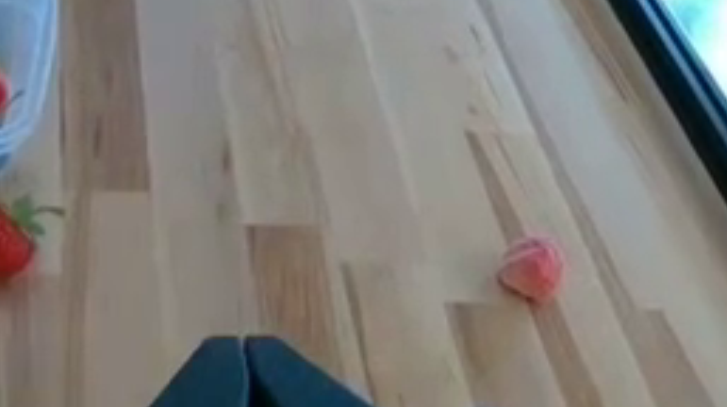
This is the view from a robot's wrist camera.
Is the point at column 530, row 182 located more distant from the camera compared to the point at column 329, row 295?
yes
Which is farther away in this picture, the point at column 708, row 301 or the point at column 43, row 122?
the point at column 708, row 301
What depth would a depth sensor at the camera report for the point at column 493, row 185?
54.1 cm
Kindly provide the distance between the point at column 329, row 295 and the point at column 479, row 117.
17.4 cm
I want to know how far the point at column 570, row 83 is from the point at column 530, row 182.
9.9 cm
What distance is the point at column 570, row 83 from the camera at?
62.0 cm
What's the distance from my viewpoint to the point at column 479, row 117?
57.4 cm
